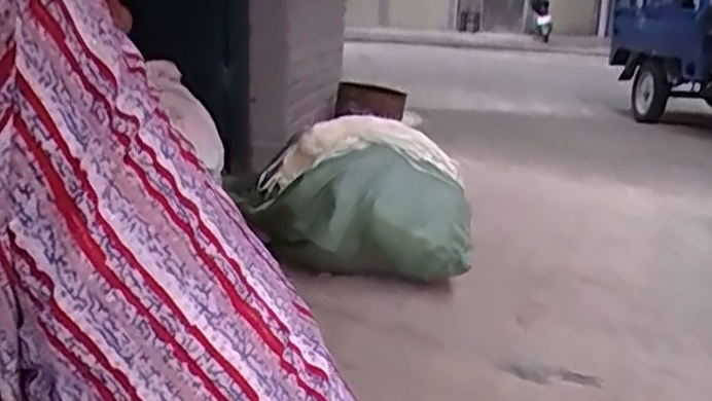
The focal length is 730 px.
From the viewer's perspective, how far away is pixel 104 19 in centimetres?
21.5

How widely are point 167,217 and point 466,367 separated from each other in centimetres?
131.7

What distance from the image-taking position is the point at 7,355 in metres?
0.211

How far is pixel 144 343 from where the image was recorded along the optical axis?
0.202 metres

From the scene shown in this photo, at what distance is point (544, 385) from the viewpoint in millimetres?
1428

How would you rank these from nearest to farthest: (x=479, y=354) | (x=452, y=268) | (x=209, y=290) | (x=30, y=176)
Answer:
(x=30, y=176) < (x=209, y=290) < (x=479, y=354) < (x=452, y=268)

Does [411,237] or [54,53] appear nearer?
[54,53]

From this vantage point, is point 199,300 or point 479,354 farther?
point 479,354

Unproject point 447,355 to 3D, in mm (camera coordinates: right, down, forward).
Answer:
(191, 324, 1526)

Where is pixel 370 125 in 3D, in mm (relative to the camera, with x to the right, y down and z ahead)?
(40, -199, 1946)

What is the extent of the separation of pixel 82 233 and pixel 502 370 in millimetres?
1383

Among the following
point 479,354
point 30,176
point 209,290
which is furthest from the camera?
point 479,354

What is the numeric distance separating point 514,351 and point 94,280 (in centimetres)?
146.5

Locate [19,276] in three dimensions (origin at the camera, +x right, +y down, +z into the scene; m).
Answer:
(-0.091, 0.020, 0.197)

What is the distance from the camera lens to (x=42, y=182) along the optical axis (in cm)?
19.3

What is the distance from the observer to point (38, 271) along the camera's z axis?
0.195m

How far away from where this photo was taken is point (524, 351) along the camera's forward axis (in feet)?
5.132

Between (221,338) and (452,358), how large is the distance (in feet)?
4.404

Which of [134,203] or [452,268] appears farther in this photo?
[452,268]

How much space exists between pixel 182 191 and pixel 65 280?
4.2 centimetres

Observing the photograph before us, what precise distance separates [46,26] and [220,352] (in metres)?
0.104

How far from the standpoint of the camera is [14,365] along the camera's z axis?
0.710 ft

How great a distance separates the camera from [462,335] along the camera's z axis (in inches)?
63.23
